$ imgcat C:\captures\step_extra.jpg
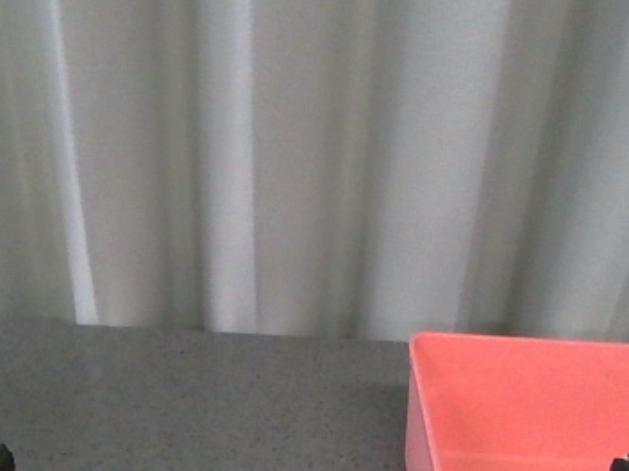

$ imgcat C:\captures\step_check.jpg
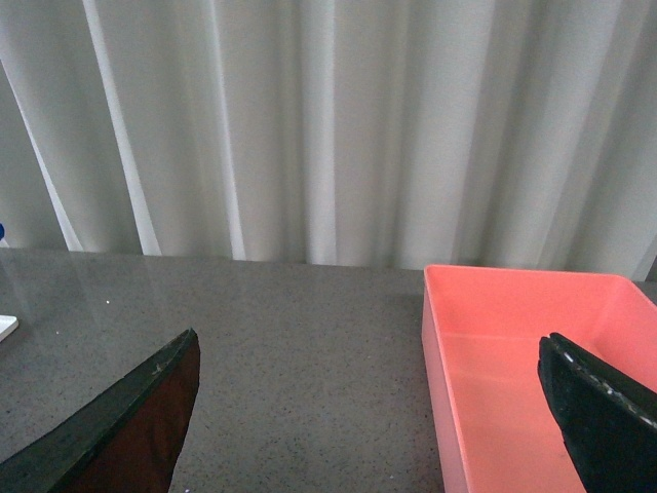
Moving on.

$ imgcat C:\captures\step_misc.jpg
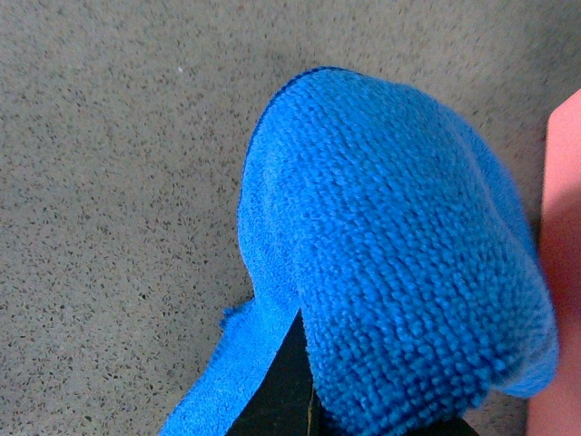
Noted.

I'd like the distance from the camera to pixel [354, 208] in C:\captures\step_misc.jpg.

I'd estimate 6.3 centimeters.

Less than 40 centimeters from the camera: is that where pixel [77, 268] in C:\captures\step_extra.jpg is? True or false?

False

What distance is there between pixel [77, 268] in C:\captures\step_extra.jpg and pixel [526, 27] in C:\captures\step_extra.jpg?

About 44.5 centimeters, straight-line.

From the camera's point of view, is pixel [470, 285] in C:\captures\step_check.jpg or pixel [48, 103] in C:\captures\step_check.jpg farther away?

Pixel [48, 103] in C:\captures\step_check.jpg.

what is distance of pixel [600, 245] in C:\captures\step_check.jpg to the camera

Looks like 67.3 centimeters.

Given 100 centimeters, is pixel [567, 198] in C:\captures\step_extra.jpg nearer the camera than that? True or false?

True

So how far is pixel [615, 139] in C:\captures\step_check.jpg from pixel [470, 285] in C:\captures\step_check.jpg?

approx 33.5 centimeters

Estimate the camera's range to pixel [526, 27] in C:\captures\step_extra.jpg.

It's about 59.9 centimeters away.

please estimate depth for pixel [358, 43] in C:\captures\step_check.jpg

Looks like 53.3 centimeters.

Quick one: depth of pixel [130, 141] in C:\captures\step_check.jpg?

It's 61.1 centimeters away.

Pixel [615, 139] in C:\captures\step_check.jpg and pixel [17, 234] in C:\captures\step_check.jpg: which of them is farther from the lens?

That would be pixel [17, 234] in C:\captures\step_check.jpg.

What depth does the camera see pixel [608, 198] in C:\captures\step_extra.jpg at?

Maybe 63.9 centimeters.

